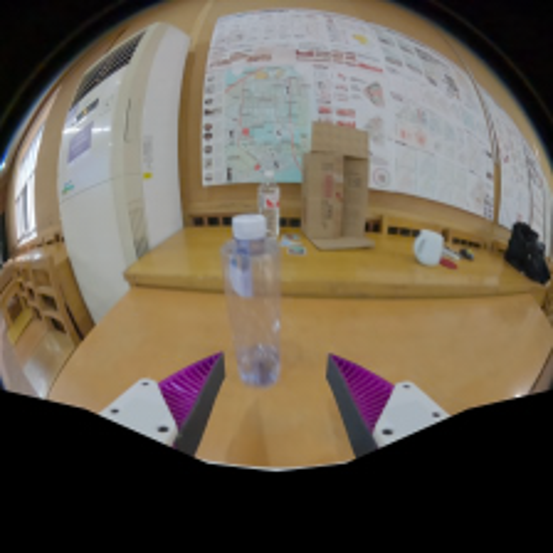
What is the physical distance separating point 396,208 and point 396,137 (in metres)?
0.342

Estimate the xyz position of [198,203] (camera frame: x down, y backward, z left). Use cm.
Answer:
(-33.4, -91.8, 36.2)

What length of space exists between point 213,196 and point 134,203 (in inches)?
15.93

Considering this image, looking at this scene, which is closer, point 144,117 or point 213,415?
point 213,415

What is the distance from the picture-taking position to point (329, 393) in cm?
27.4

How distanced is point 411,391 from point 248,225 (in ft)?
0.604

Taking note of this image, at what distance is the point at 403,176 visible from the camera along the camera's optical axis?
0.761m

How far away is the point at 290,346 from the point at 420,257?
49.6 cm

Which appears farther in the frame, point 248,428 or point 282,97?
point 282,97

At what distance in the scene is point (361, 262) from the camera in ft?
1.853

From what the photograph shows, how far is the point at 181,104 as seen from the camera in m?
0.673

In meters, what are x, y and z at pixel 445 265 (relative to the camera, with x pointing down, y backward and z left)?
(-0.035, -0.565, -0.574)

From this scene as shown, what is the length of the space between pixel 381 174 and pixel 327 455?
95.6 cm

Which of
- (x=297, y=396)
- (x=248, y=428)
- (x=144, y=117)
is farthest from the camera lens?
(x=144, y=117)

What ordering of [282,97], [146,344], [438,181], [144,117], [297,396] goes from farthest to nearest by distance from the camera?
[438,181] > [282,97] > [144,117] > [146,344] > [297,396]

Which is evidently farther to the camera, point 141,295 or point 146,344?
point 141,295

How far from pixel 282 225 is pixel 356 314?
1.932ft

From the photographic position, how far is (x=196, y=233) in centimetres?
82.0

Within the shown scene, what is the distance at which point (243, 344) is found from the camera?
0.822 feet

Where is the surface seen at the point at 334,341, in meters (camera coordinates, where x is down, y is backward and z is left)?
(0.120, -0.371, -0.105)

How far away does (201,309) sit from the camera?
0.454 metres

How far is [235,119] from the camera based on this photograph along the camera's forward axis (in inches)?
28.49

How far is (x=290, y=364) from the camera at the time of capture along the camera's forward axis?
12.90 inches
